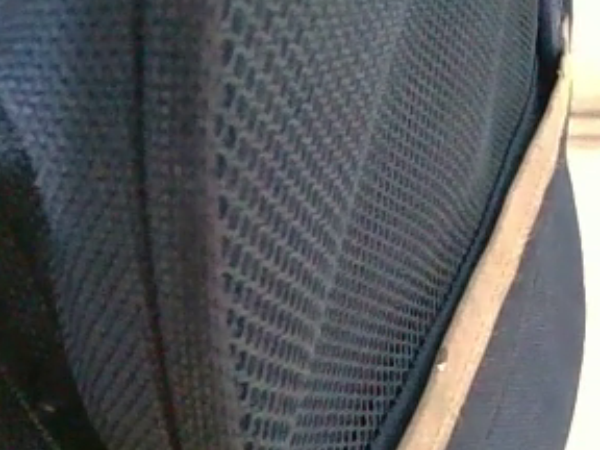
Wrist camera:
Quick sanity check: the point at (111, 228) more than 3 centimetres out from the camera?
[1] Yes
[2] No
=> 1
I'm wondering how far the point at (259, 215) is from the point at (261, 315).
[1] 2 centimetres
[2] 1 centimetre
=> 2
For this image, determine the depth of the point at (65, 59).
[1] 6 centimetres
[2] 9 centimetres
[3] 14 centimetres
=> 1
